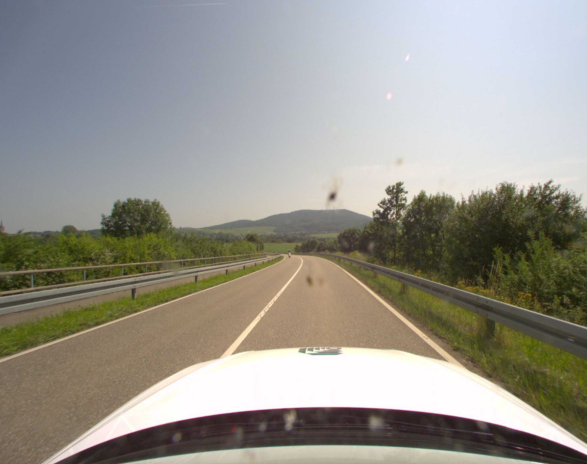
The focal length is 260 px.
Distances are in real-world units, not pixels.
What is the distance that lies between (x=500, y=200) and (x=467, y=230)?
1.80m

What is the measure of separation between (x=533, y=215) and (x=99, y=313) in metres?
12.7

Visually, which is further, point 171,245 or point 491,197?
point 171,245

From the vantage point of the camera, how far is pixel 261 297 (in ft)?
27.4

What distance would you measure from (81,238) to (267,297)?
13.2m

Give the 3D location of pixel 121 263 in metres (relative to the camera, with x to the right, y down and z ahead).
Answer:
(-8.94, 1.67, 14.65)

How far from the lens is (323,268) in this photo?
763 inches

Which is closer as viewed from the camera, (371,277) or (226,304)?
(226,304)

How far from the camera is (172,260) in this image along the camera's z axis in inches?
700

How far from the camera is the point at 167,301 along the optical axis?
8.16m

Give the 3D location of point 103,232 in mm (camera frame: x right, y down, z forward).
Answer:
(-13123, 88, 19723)

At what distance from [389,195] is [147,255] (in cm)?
1692

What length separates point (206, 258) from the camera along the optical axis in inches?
992

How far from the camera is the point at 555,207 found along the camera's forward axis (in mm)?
8375

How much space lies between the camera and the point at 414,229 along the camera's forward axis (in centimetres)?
1720

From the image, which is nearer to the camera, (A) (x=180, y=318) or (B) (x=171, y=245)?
(A) (x=180, y=318)

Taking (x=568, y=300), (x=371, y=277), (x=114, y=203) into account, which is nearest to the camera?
(x=568, y=300)

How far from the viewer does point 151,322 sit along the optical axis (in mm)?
5680

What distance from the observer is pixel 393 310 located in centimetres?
591

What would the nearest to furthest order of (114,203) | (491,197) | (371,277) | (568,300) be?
(568,300), (491,197), (371,277), (114,203)

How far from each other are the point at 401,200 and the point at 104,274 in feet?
62.8

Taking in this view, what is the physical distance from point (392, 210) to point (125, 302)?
1881 cm

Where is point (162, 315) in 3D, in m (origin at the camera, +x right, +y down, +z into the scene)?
(-2.99, 1.91, 6.30)
